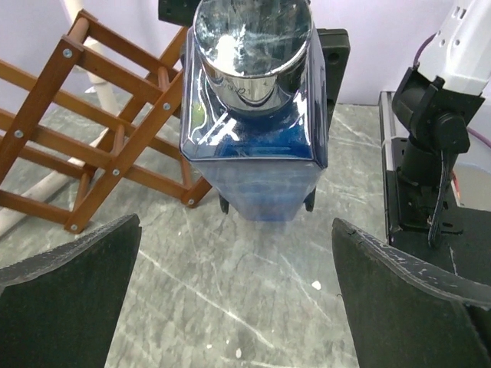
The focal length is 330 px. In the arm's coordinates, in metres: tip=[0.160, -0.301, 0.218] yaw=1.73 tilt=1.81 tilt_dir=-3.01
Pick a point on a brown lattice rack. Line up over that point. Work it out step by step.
Brown lattice rack: at (112, 156)
Where the gripper would land: (234, 224)
Error right in the image: about -0.171 m
Error up in the image: about 0.231 m
Image right, in the arm's axes = (cos(yaw), sin(yaw)) = (cos(1.73), sin(1.73)) = (-0.159, 0.987)
Image up, in the arm's axes = (-sin(yaw), cos(yaw)) = (-0.987, -0.159)
Move = error right * image right + error up * image up = -0.171 * (-0.159, 0.987) + 0.231 * (-0.987, -0.159) = (-0.201, -0.206) m
Goal = tip + move = (0.160, -0.301) + (-0.201, -0.206) = (-0.041, -0.507) m
Length of the move = sqrt((-0.201)^2 + (-0.206)^2) = 0.288 m
Lined up already (within 0.02 m)? 0.288 >= 0.02, so no
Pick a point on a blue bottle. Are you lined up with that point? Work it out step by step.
Blue bottle: at (255, 124)
Where the gripper would land: (234, 224)
Error right in the image: about 0.013 m
Error up in the image: about 0.001 m
Image right, in the arm's axes = (cos(yaw), sin(yaw)) = (cos(1.73), sin(1.73)) = (-0.159, 0.987)
Image up, in the arm's axes = (-sin(yaw), cos(yaw)) = (-0.987, -0.159)
Move = error right * image right + error up * image up = 0.013 * (-0.159, 0.987) + 0.001 * (-0.987, -0.159) = (-0.003, 0.013) m
Goal = tip + move = (0.160, -0.301) + (-0.003, 0.013) = (0.157, -0.288) m
Length of the move = sqrt((-0.003)^2 + 0.013^2) = 0.013 m
Lined up (within 0.02 m)? 0.013 < 0.02, so yes
